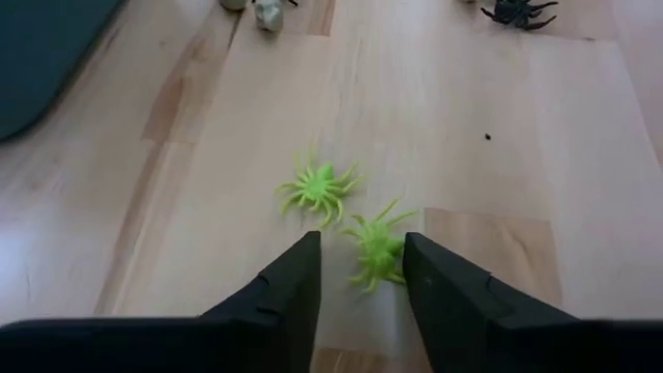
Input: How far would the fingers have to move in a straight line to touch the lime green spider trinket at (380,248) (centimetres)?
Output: 1.9 cm
